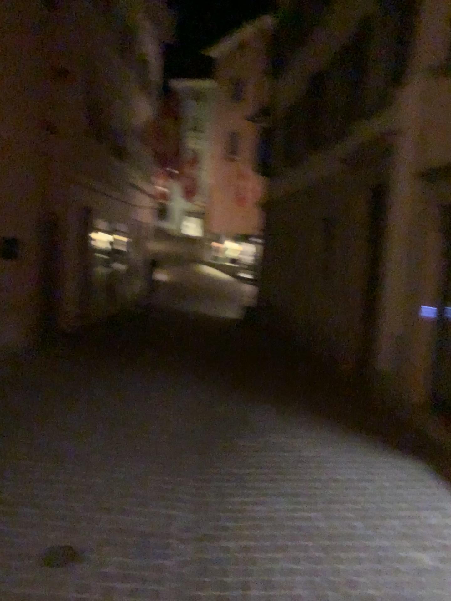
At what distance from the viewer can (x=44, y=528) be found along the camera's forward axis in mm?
2857

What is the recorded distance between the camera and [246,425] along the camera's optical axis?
479 centimetres

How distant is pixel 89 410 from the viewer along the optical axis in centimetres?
490

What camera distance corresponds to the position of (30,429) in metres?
4.34

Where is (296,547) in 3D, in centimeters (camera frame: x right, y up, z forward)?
(40, -140, 279)

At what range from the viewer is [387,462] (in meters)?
3.94

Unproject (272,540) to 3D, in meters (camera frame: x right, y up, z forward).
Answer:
(0.27, -1.40, 2.86)

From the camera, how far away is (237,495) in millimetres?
3385

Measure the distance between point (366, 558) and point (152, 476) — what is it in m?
1.58

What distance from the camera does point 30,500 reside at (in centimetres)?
316

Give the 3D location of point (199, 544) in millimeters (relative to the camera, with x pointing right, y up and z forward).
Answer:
(-138, -1392, 2795)

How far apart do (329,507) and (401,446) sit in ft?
4.50

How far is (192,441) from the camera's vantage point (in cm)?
434

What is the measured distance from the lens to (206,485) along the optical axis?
3.51 m
